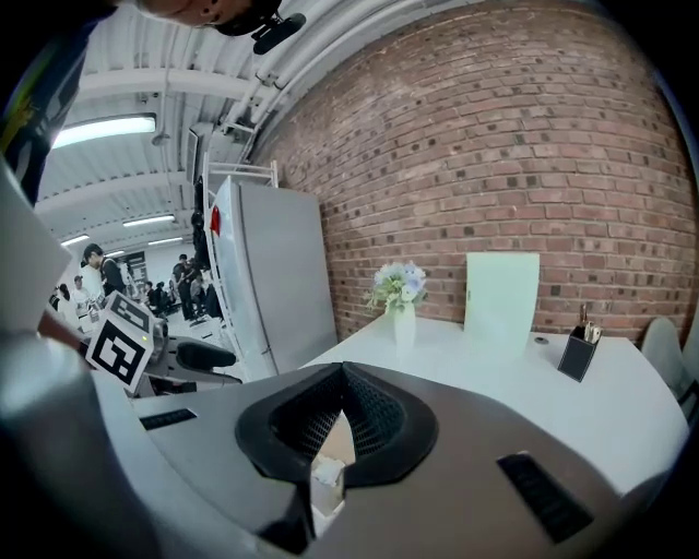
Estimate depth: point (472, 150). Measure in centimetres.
About 46.3 cm from the camera.
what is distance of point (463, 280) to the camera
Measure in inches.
About 24.5 in.
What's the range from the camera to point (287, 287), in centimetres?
It's about 83.9 cm away.
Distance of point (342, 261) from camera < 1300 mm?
yes
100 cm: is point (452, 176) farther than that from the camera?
no
